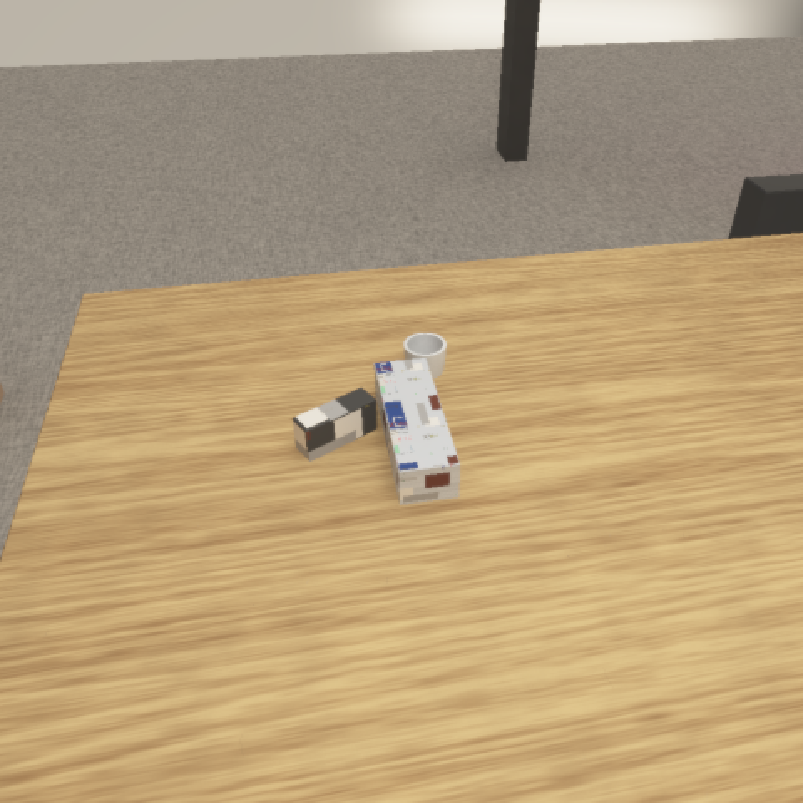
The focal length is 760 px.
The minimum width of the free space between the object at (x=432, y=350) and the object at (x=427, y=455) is 1.2 centimeters.
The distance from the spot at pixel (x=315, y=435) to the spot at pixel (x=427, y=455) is 9.4 centimeters.
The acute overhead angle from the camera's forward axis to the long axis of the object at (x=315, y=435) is 54°.
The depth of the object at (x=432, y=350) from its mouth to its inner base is 2.5 centimeters.
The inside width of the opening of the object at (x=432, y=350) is 3.3 centimeters.
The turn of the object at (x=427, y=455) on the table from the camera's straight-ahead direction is 8°.
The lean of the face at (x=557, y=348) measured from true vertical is 90°.
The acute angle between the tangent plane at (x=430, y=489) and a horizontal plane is 90°.
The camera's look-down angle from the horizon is 38°.
